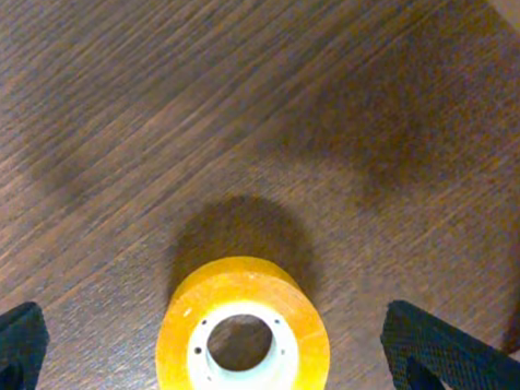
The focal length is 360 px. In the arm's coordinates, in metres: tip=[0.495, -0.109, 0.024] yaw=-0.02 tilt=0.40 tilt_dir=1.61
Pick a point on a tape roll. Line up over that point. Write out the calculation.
Tape roll: pixel (238, 285)
Spot straight below the gripper: (217, 301)
Error right in the picture ≈ 0.007 m
Error up in the picture ≈ 0.005 m
Picture right, in the arm's axes = (cos(yaw), sin(yaw)) = (cos(-0.02), sin(-0.02)) = (1.000, -0.020)
Picture up, in the arm's axes = (-sin(yaw), cos(yaw)) = (0.020, 1.000)
Move = error right × picture right + error up × picture up = 0.007 × (1.000, -0.020) + 0.005 × (0.020, 1.000) = (0.007, 0.005) m
New position = tip + move = (0.495, -0.109) + (0.007, 0.005) = (0.502, -0.104) m
Length of the move = √(0.007² + 0.005²) = 0.009 m
Already lined up (within 0.02 m)? 0.009 < 0.02, so yes
